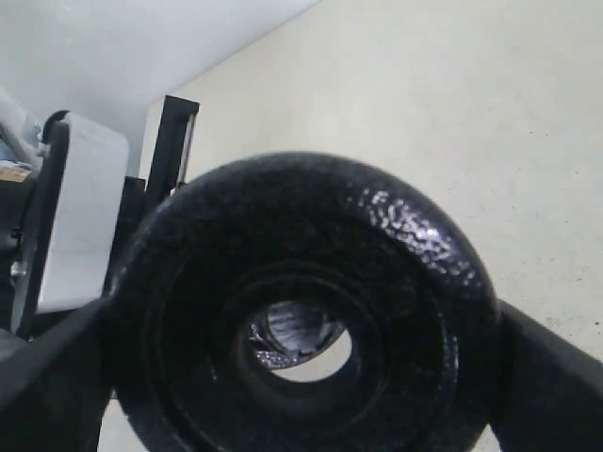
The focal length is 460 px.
Q: Report the depth value at the black plate at [311, 234]. (in centimetres) Tell me briefly.
A: Looks like 8.9cm.
Q: What's the depth of the surface at [410, 301] in this frame? (in centimetres) Tell me briefly.
A: Approximately 8.9cm.
Q: Which one's further back, the surface at [73, 18] or the surface at [480, 169]? Tell me briefly.
A: The surface at [73, 18], it's more distant.
Q: What depth does the camera see the surface at [75, 183] at? (in centimetres) Tell me briefly.
A: Roughly 18.6cm.
Q: From the viewpoint of this shot, is the surface at [13, 189] under 50cm away?
A: Yes
Q: what is distance of the surface at [211, 31] to the camera
(in centimetres) Tell me briefly.
A: Its depth is about 77.0cm.
Q: The surface at [73, 18] and the black plate at [311, 234]: distance? (in centimetres) Tell me briefly.
A: It comes to 78.5cm.
Q: Is it more than 3.9cm from the camera to the surface at [35, 386]?
A: Yes
